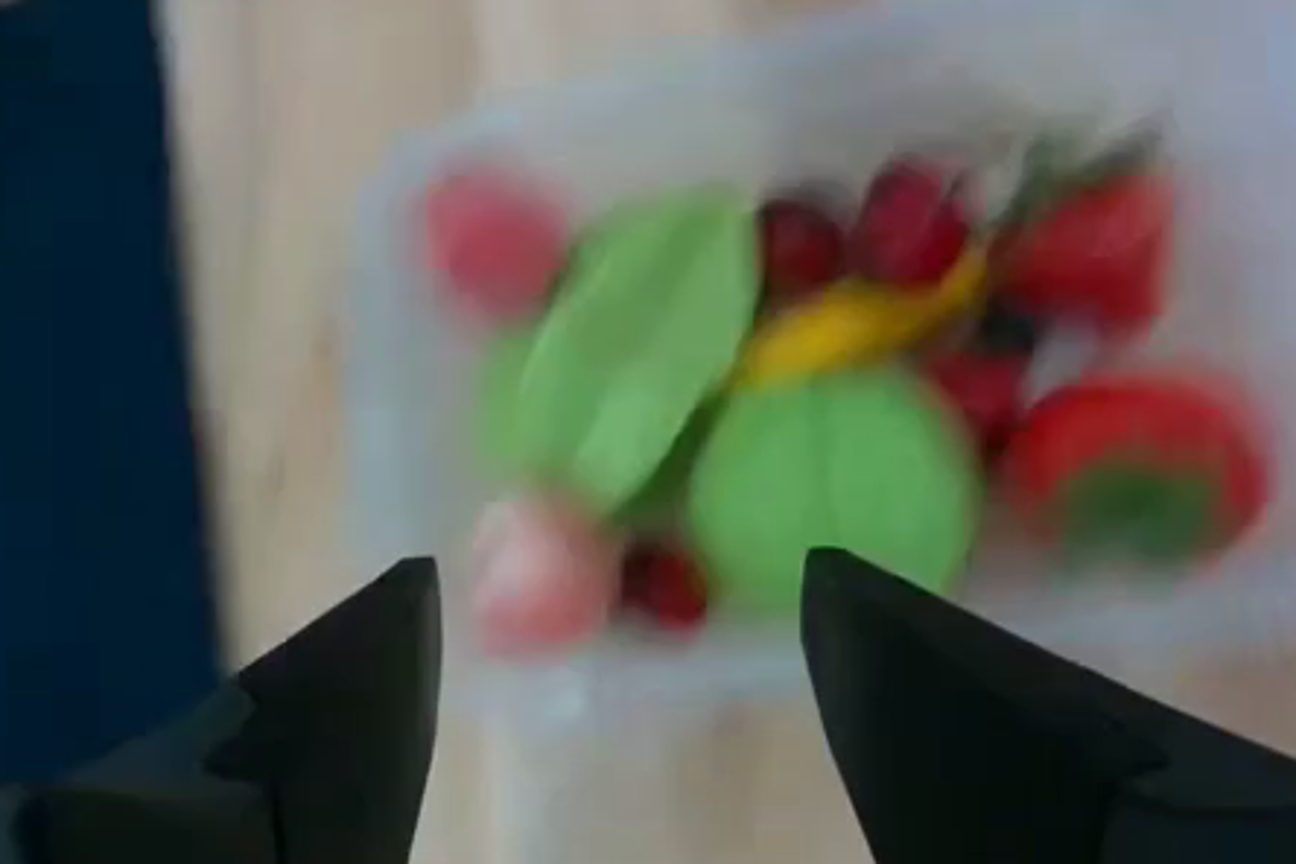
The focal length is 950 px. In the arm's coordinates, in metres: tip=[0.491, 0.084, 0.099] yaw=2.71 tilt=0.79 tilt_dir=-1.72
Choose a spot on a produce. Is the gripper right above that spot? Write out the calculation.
Produce: pixel (827, 375)
Going straight down, the gripper lands at: (707, 700)
Gap right in the image ~ 0.030 m
Gap up in the image ~ 0.052 m
Image right, in the arm's axes = (cos(yaw), sin(yaw)) = (cos(2.71), sin(2.71)) = (-0.908, 0.418)
Image up, in the arm's axes = (-sin(yaw), cos(yaw)) = (-0.418, -0.908)
Move = gap right * image right + gap up * image up = 0.030 * (-0.908, 0.418) + 0.052 * (-0.418, -0.908) = (-0.049, -0.035) m
Goal = tip + move = (0.491, 0.084) + (-0.049, -0.035) = (0.442, 0.049) m
Distance to move = sqrt((-0.049)**2 + (-0.035)**2) = 0.060 m
Lined up (within 0.02 m)? 0.060 >= 0.02, so no
